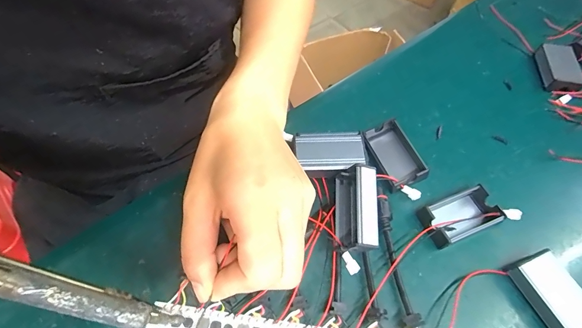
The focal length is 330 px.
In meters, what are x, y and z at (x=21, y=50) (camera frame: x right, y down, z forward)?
(-0.160, -0.067, 0.196)

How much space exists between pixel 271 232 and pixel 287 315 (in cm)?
6.7

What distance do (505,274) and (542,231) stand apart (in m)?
0.05

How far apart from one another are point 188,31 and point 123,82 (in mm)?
64

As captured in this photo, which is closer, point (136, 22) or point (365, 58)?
point (136, 22)

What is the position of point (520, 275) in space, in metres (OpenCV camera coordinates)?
(0.150, 0.073, 0.217)

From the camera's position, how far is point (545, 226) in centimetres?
24.9

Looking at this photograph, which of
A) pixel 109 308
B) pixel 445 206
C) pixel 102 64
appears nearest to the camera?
pixel 109 308

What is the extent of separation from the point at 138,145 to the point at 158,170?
0.207 ft

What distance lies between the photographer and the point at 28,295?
140 mm

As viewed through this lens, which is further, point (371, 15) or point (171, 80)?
point (371, 15)

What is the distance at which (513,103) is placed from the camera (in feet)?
1.04

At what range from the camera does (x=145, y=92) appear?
26.9cm

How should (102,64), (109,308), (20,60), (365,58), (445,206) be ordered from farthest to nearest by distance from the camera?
(365,58) > (445,206) > (102,64) > (20,60) > (109,308)

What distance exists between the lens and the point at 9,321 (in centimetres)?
18.6

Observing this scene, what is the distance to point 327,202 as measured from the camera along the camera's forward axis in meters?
0.24

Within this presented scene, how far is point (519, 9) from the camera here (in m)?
0.39

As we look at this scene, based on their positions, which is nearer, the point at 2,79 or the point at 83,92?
the point at 2,79

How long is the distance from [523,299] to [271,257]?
179 millimetres

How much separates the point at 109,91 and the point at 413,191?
23.9 cm

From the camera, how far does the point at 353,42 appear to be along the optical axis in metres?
1.21

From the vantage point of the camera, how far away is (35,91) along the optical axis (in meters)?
0.22

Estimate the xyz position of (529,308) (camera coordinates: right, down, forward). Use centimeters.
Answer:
(15.7, 9.5, 21.7)
